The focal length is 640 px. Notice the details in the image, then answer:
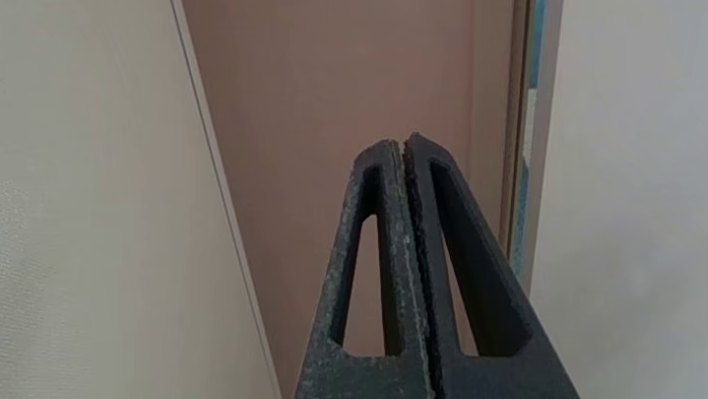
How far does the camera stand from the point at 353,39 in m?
0.632

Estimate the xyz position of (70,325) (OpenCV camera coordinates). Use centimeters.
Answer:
(-14.6, 6.5, 32.8)

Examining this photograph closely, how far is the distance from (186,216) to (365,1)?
269 millimetres

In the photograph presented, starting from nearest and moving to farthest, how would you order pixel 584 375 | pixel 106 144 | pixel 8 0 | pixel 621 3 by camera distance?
pixel 8 0, pixel 106 144, pixel 621 3, pixel 584 375

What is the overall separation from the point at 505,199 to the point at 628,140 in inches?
5.65

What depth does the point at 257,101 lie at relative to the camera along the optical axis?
2.199 ft

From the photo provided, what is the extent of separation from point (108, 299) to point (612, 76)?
431mm

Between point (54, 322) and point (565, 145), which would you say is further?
point (565, 145)

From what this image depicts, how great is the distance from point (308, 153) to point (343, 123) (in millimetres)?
53

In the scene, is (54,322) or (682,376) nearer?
(54,322)

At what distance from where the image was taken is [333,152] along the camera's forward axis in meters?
0.708

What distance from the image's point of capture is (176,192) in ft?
1.607

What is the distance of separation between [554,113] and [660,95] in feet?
0.285

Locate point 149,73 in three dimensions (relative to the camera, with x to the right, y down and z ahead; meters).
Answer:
(-0.148, -0.091, 0.458)

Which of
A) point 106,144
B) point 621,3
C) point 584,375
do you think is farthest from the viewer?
point 584,375

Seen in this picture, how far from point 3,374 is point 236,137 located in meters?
0.448

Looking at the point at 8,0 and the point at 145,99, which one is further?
the point at 145,99

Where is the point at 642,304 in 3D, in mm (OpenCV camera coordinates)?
(312, 114, 698)

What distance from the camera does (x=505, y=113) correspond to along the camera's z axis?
65.4 cm

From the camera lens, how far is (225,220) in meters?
0.604

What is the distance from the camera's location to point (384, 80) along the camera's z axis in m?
0.658

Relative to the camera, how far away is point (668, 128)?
0.564 m

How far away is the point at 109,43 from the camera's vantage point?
39.8 centimetres
